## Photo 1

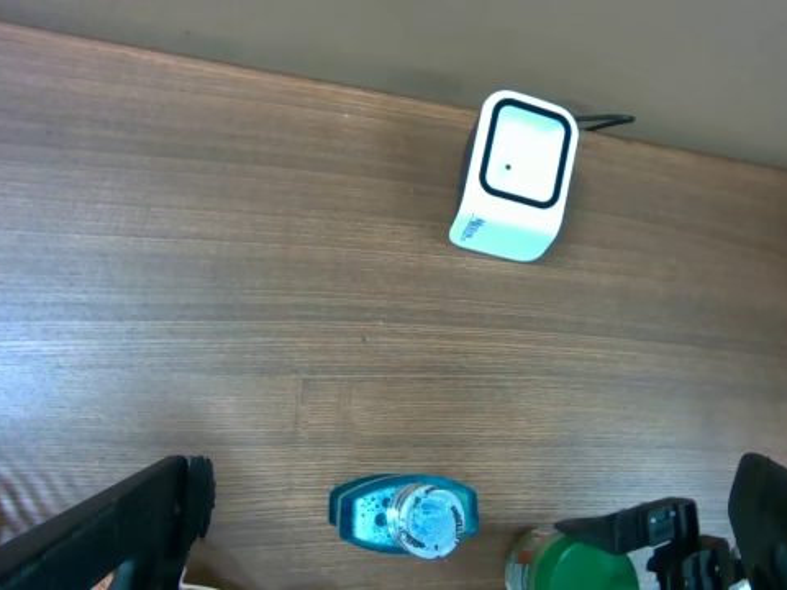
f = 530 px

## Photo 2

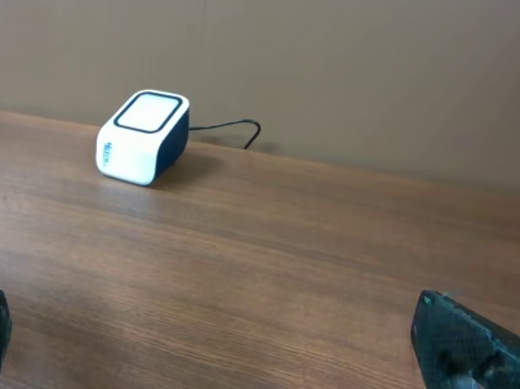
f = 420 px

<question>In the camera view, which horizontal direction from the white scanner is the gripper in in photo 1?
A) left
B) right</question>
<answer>A)</answer>
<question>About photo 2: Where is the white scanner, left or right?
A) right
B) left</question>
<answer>B)</answer>
